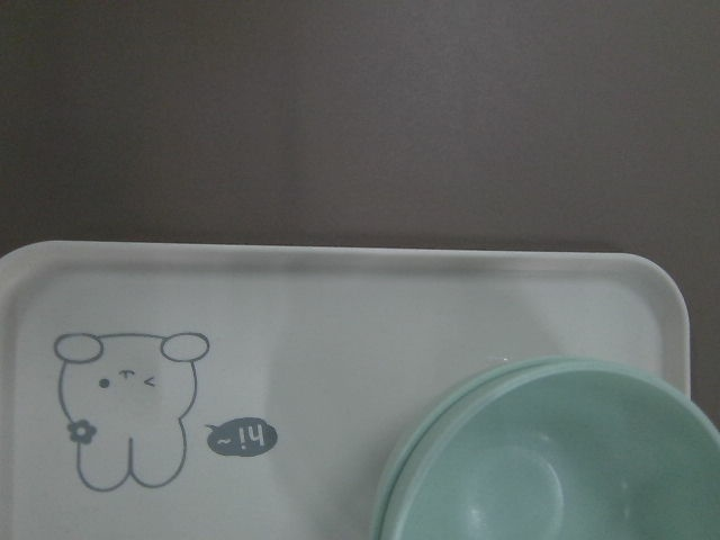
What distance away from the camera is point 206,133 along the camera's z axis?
24.5cm

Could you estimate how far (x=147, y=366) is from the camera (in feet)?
0.767

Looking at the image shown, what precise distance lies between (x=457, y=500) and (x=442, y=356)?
65 mm

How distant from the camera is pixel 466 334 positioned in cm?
25.9

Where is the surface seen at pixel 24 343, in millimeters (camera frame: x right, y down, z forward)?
(-145, 30, 225)

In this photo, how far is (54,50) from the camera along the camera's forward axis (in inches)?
9.25

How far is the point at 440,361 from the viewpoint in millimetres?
256

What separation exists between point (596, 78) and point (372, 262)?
159 millimetres

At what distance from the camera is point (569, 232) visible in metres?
0.273

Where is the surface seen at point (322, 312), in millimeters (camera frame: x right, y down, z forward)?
(-18, 19, 248)

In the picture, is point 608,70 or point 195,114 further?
point 608,70

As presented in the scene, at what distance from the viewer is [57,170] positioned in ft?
0.765

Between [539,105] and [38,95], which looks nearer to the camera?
[38,95]

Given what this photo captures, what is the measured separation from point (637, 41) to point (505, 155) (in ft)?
0.339

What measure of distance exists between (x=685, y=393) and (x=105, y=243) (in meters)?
0.298

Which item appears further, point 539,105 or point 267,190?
point 539,105

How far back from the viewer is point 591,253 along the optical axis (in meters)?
0.271

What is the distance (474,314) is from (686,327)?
120 mm

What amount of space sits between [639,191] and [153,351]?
0.259 metres

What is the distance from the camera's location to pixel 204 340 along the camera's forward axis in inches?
9.38

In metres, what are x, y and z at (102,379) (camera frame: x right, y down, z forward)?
(-0.113, 0.047, 0.230)
